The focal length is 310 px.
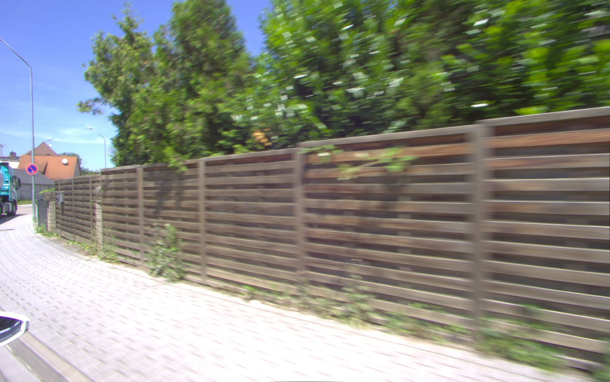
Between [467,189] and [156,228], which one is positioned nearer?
[467,189]

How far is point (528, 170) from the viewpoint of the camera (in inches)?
91.4

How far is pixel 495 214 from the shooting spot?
8.13ft

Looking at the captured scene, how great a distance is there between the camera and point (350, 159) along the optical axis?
10.3 ft

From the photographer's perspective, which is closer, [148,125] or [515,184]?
[515,184]

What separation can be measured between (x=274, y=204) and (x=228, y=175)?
3.10 ft

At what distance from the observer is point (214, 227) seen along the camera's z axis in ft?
14.6

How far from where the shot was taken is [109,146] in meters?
6.72

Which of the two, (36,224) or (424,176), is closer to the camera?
(424,176)

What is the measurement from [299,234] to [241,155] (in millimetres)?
1296

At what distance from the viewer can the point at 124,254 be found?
6.17 metres

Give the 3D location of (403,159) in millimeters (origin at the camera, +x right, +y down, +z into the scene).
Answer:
(898, -323, 2861)

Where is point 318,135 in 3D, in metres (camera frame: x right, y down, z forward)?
(0.18, -0.81, 4.30)

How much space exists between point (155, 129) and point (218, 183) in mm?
1485

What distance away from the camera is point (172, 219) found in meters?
5.08

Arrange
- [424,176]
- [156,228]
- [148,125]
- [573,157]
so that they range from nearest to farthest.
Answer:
[573,157] < [424,176] < [148,125] < [156,228]

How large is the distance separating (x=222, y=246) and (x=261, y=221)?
2.77 ft

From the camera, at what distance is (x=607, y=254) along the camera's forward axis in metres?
2.11

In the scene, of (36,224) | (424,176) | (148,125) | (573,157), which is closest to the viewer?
(573,157)

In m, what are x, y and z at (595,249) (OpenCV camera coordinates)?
(2.01, 0.35, 2.16)

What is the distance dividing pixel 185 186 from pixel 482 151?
13.3 ft

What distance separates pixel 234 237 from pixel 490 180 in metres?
3.07

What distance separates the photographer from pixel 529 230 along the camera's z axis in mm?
2352
